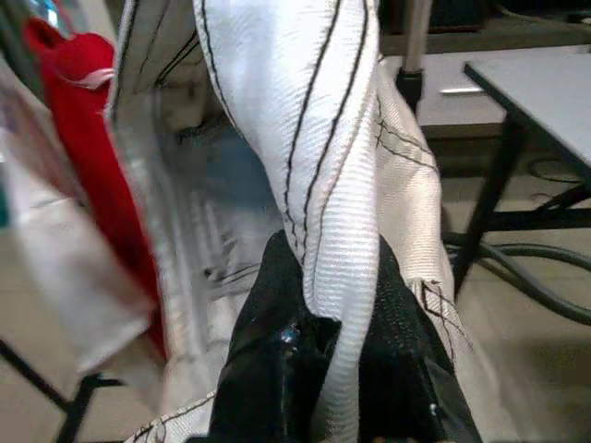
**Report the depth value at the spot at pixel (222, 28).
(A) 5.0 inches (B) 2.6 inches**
B

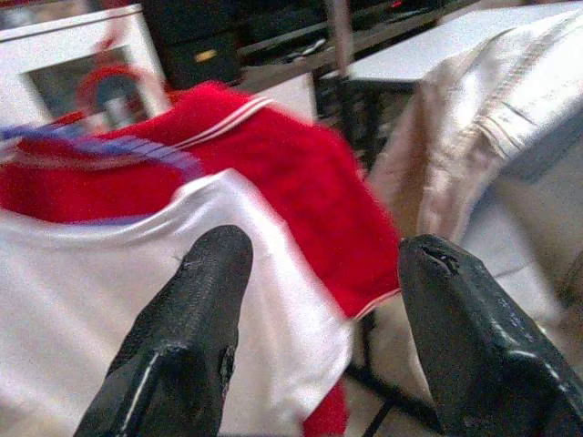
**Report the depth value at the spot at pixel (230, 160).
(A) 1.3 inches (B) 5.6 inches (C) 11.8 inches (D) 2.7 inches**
C

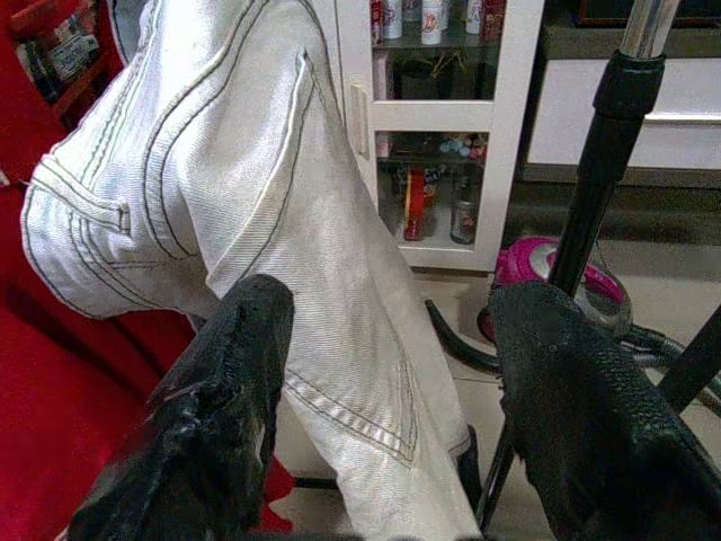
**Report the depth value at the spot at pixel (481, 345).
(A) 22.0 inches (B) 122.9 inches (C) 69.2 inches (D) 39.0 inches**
D

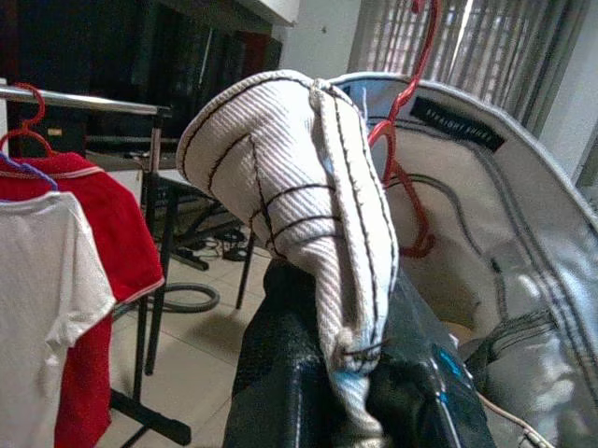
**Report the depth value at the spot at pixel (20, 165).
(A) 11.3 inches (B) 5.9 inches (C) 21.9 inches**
C

